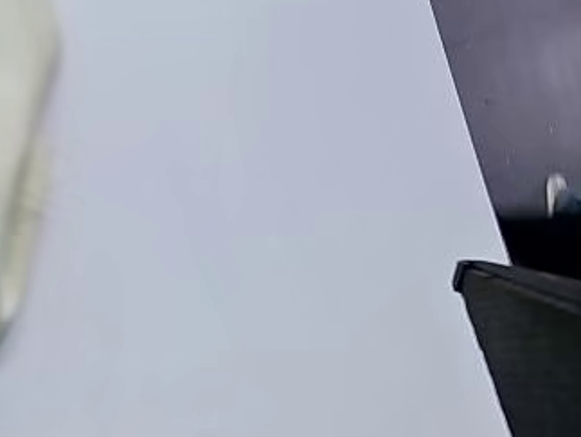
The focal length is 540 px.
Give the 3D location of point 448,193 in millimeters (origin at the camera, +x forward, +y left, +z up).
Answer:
(319, -85, 13)

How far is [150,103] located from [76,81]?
0.089ft

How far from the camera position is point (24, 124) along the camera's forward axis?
5.81 inches

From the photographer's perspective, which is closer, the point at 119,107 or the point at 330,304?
the point at 119,107

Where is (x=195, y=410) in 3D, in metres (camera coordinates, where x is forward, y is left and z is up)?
(0.175, 0.031, -0.064)

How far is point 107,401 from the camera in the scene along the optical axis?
0.503 feet

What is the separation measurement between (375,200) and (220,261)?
101 millimetres

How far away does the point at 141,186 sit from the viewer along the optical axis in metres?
0.175

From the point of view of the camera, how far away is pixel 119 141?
0.171 meters

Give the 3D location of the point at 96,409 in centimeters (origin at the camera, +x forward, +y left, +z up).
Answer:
(15.0, 5.6, -5.6)

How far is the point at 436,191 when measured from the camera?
31.0 centimetres

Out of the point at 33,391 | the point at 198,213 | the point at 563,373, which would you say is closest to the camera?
the point at 563,373

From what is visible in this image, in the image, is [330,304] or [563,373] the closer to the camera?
[563,373]

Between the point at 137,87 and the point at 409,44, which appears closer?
the point at 137,87

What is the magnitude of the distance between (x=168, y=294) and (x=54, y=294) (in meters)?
0.039

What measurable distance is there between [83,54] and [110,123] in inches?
0.89

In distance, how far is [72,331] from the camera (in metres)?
0.149

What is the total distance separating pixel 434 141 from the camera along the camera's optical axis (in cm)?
31.6

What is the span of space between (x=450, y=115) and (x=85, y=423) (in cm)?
26.4

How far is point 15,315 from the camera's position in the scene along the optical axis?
137 millimetres

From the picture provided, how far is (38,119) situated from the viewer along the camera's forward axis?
151mm

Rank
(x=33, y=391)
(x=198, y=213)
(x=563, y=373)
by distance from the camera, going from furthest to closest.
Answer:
(x=198, y=213), (x=33, y=391), (x=563, y=373)

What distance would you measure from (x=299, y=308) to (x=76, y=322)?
0.095 metres
